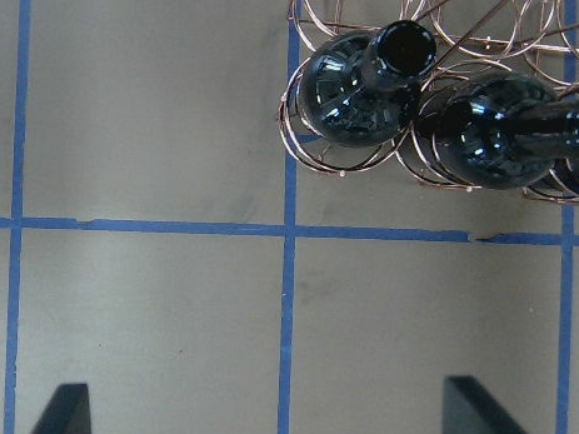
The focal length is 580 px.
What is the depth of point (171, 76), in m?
0.51
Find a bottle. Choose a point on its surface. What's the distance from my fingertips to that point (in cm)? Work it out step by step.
Where the fingertips would meet: at (263, 393), depth ≈ 16.0 cm
Bottle: at (357, 95), depth ≈ 32.2 cm
Ahead = object depth - fingertip depth = 32.2 - 16.0 = 16.2 cm
Right of the fingertips ≈ 6.3 cm
Down from the fingertips ≈ -10.5 cm
Straight-line distance = √(ahead² + right² + down²) = √(16.2² + 6.3² + (-10.5)²) = 20.3 cm
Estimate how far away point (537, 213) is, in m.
0.49
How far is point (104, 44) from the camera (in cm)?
51.5
